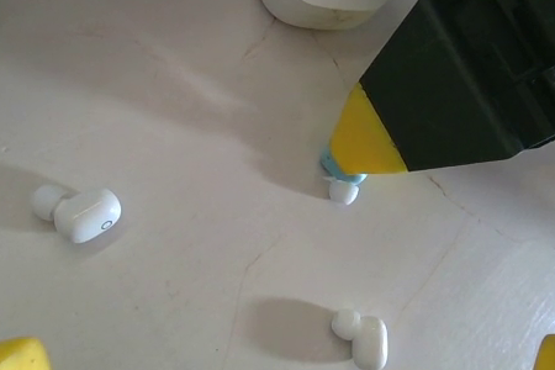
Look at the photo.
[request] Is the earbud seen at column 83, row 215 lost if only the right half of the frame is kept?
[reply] Yes.
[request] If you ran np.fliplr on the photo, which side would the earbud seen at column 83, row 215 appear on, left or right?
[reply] Right.
